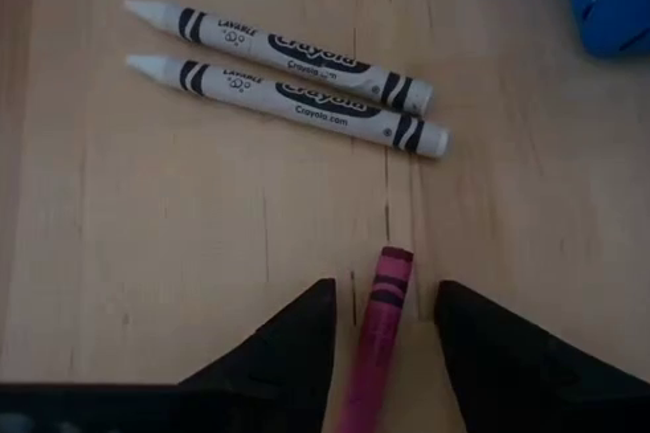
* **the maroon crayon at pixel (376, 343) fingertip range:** 18 mm.
